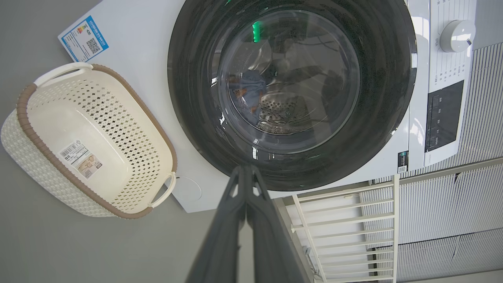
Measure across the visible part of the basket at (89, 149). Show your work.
Actual size: about 23.7 cm
Opposite edges: (48, 190), (140, 99)
Apparent size = sqrt((140 - 48)^2 + (190 - 99)^2) = 129 px
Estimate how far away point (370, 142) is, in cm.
37.9
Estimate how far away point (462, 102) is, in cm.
35.9
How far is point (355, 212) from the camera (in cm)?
156.9
